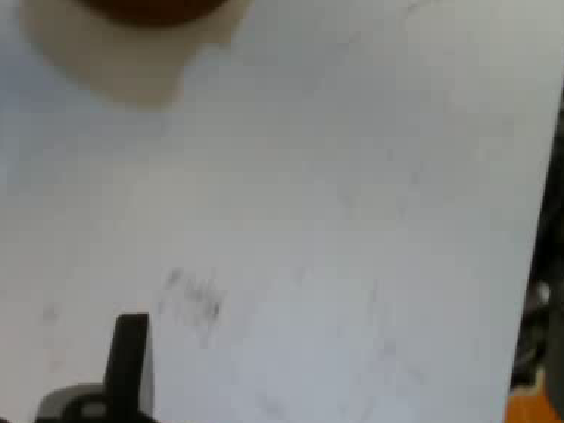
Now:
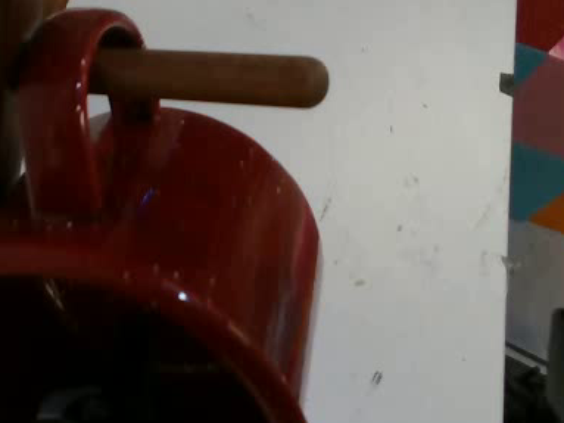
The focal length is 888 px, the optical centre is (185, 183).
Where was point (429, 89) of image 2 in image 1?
out of view
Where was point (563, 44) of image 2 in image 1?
out of view
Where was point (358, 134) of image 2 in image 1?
out of view
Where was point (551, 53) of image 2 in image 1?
out of view
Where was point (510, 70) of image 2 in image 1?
out of view
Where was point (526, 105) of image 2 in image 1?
out of view
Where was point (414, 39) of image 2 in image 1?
out of view
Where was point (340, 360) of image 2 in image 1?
out of view
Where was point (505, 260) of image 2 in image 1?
out of view
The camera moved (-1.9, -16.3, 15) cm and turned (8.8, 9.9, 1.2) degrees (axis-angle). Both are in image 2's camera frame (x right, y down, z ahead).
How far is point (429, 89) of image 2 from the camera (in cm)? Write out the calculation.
In image 1: out of view, so can't triangulate
Depth by eye ≈ 55.8 cm
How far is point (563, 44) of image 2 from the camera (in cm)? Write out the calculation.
In image 1: out of view, so can't triangulate
Depth by eye ≈ 92.3 cm
